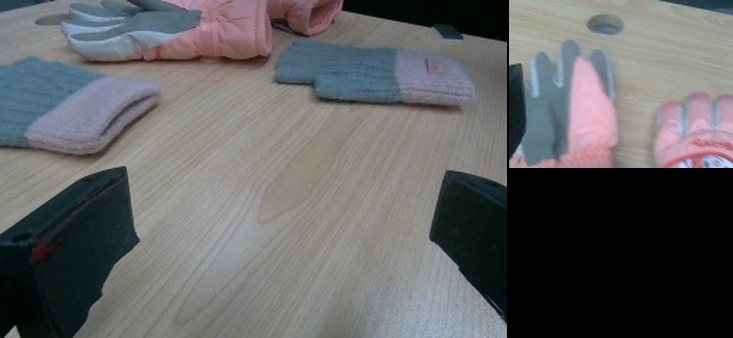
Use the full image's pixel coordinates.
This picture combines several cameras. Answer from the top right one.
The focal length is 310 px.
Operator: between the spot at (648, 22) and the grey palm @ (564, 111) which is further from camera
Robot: the spot at (648, 22)
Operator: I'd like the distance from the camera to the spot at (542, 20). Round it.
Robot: approximately 43 cm
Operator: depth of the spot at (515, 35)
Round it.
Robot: approximately 40 cm
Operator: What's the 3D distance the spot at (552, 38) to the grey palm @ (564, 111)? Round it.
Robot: approximately 15 cm
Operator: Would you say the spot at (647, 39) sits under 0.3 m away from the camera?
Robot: nope
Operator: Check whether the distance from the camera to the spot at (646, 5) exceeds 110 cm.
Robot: nope
